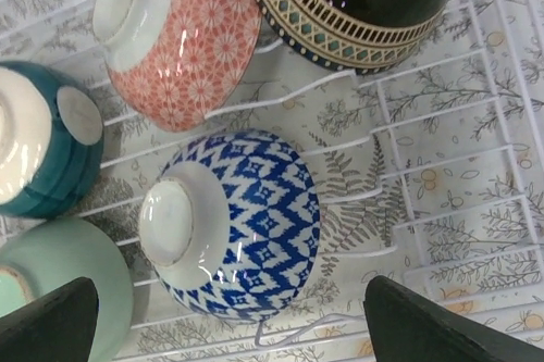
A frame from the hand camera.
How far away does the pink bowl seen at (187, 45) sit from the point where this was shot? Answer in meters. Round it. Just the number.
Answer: 0.24
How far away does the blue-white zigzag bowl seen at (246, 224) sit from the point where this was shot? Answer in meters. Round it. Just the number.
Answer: 0.23
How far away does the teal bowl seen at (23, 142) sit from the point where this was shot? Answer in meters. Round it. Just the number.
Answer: 0.30
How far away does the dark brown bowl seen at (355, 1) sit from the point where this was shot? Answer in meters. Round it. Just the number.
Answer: 0.22
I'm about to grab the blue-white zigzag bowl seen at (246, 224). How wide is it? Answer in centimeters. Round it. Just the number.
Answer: 10
